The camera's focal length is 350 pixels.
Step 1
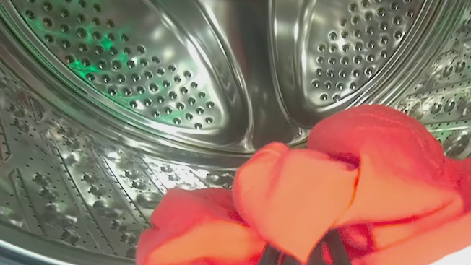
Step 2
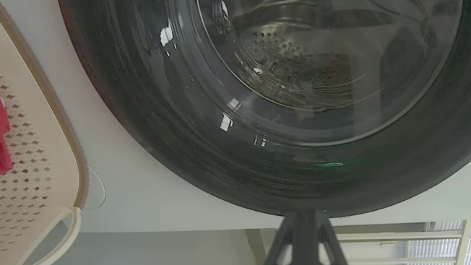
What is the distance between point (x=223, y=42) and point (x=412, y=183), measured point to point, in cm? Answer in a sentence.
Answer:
The distance is about 29.1 centimetres.
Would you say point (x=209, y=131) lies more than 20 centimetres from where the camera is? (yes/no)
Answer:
yes
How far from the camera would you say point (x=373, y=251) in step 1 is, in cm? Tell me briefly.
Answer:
Maybe 9.1 centimetres.
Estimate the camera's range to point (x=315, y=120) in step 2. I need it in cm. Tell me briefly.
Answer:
Somewhere near 46.4 centimetres.
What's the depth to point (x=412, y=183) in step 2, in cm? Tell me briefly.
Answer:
Roughly 40.0 centimetres from the viewpoint.
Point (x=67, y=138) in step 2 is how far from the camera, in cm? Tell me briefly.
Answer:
Looks like 52.0 centimetres.
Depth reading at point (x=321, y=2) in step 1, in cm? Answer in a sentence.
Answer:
It's roughly 39.2 centimetres from the lens.
